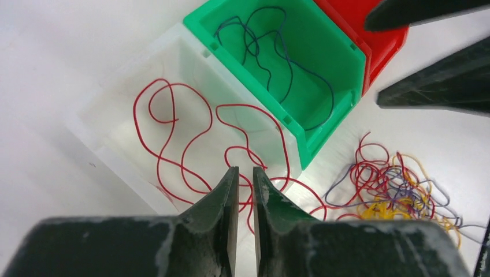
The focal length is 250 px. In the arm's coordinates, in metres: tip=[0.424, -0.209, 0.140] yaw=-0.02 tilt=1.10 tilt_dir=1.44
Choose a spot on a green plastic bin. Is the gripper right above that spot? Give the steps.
Green plastic bin: at (322, 49)
Going straight down, the gripper lands at: (221, 180)
Error right in the image ≈ 0.103 m
Error up in the image ≈ 0.140 m
Image right, in the arm's axes = (cos(yaw), sin(yaw)) = (cos(-0.02), sin(-0.02)) = (1.000, -0.020)
Image up, in the arm's axes = (-sin(yaw), cos(yaw)) = (0.020, 1.000)
Move = error right × image right + error up × image up = 0.103 × (1.000, -0.020) + 0.140 × (0.020, 1.000) = (0.106, 0.138) m
Goal = tip + move = (0.424, -0.209) + (0.106, 0.138) = (0.530, -0.071) m
Distance to move = √(0.106² + 0.138²) = 0.174 m
Lined up (within 0.02 m)? 0.174 ≥ 0.02, so no
